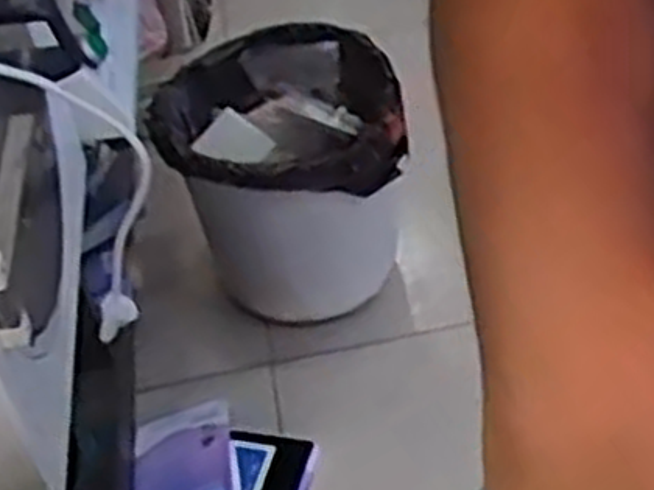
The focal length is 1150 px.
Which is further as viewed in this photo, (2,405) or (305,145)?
(305,145)

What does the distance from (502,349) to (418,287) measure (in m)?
0.85

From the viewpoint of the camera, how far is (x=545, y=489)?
0.29 m

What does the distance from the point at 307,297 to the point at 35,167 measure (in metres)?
0.53

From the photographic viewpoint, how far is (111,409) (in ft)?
3.75

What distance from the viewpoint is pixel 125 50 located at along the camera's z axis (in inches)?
38.32

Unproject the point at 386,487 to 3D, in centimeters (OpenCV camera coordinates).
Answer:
(5.7, 23.2, 109.0)

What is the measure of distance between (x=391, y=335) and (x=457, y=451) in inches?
6.15

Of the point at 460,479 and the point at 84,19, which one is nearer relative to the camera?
the point at 84,19

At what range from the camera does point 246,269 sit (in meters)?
1.20

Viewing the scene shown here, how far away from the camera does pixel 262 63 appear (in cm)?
120.2

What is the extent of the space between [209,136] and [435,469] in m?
0.38

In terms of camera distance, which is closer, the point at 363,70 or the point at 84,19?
the point at 84,19

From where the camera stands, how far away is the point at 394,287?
118.1 cm

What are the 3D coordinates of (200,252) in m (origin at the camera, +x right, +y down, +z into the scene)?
(-0.142, 0.009, 1.297)

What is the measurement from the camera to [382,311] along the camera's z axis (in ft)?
3.94

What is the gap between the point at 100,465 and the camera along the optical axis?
42.95 inches

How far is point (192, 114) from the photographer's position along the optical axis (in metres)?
1.17

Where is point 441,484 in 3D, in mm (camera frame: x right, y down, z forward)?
(110, 230, 1089)

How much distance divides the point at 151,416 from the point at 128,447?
4.7 centimetres

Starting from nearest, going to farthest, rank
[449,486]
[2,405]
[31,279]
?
[2,405]
[31,279]
[449,486]

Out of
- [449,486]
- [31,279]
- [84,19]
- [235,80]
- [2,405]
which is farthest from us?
[235,80]

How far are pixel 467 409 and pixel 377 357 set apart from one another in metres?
0.12
